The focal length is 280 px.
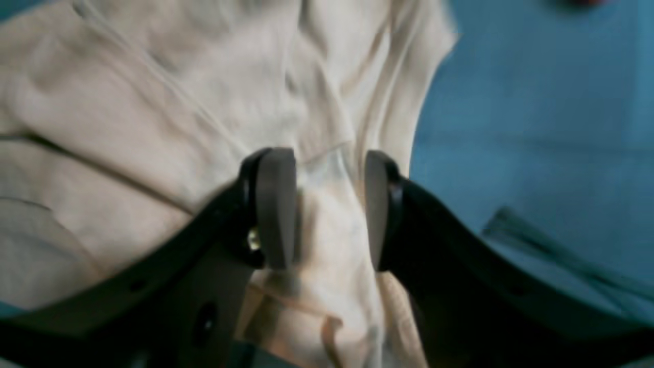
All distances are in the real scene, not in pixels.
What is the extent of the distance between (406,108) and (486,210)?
0.067 meters

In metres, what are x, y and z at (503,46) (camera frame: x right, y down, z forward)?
(0.082, -0.064, 0.129)

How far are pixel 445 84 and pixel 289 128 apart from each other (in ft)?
0.253

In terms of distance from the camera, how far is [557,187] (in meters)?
0.140

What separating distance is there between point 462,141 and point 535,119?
3.6 cm

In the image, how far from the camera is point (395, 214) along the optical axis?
0.276 ft

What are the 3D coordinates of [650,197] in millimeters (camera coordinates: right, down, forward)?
(164, 7, 139)

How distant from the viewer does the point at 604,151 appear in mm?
136

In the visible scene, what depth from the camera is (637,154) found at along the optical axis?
5.33 inches

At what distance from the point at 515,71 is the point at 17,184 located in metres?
0.258

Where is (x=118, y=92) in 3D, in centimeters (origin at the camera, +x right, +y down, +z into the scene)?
(-10.1, -4.5, 13.5)

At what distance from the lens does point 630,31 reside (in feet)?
0.413

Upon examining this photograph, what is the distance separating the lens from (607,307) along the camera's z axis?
147 millimetres

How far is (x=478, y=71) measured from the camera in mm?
132

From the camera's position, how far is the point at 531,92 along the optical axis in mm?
132

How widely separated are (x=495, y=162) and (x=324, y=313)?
4.50 inches

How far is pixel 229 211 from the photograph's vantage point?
8.0cm

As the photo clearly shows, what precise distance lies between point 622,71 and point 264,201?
174mm
